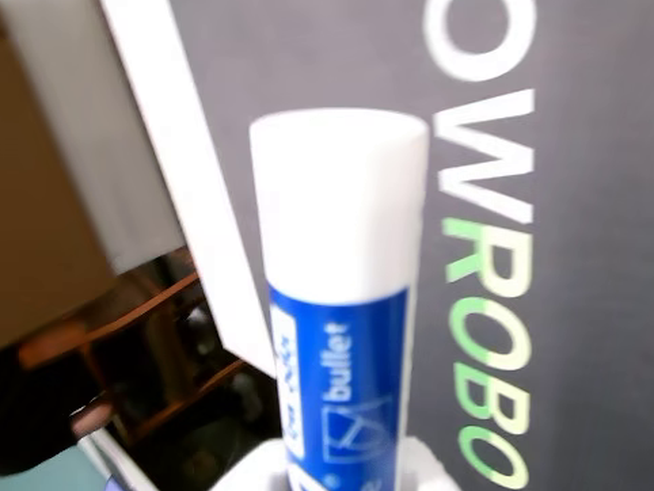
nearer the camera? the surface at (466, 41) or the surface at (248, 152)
the surface at (466, 41)
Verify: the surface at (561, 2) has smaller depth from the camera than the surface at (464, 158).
yes
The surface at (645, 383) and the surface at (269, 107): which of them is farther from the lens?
The surface at (269, 107), it's more distant.
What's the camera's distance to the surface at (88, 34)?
Close to 579mm.
